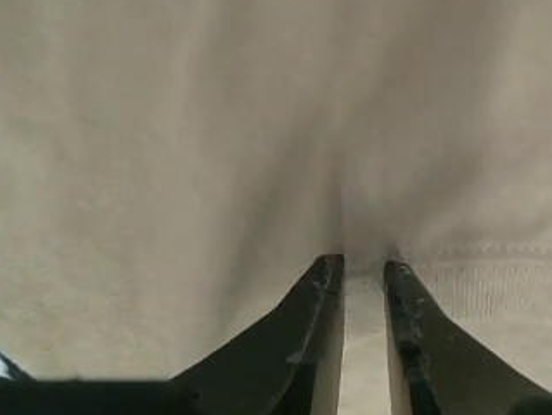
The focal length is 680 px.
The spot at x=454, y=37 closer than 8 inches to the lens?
yes

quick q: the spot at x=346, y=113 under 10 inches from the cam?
yes

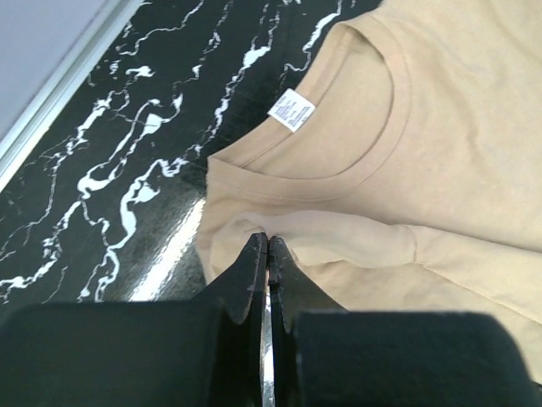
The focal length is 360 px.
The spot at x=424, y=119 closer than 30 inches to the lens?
yes

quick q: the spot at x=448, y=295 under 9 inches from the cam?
no

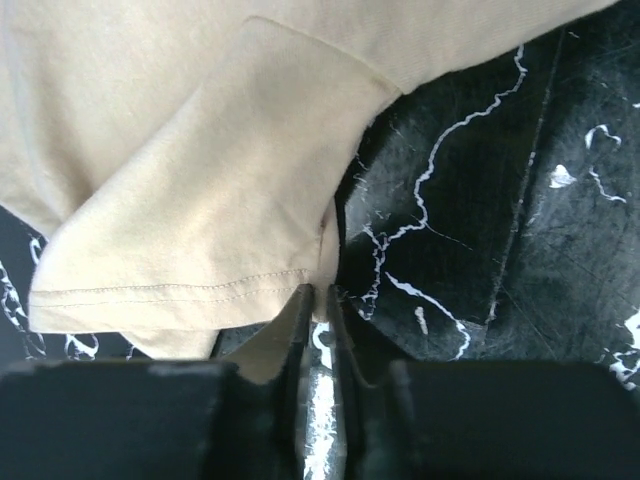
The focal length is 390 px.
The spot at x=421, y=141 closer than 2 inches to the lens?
no

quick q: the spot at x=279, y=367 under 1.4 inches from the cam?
no

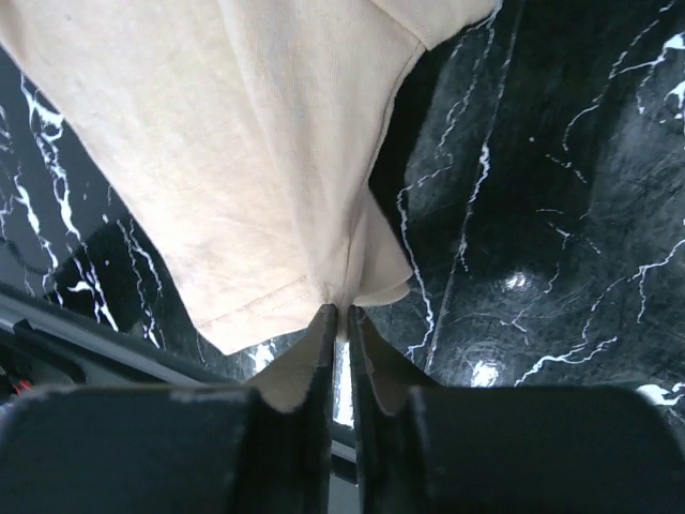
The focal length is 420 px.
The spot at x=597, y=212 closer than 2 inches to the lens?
no

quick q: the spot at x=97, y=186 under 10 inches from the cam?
yes

